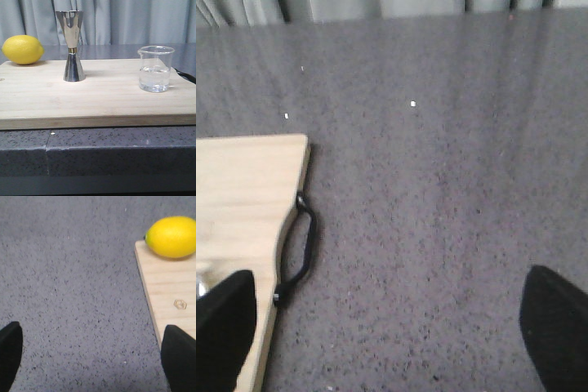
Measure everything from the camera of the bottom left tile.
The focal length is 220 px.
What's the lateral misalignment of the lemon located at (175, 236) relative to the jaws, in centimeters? right: 12.2cm
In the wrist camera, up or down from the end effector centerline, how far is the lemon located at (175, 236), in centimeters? up: 1.2cm
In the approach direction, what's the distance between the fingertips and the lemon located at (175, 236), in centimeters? roughly 22.3cm
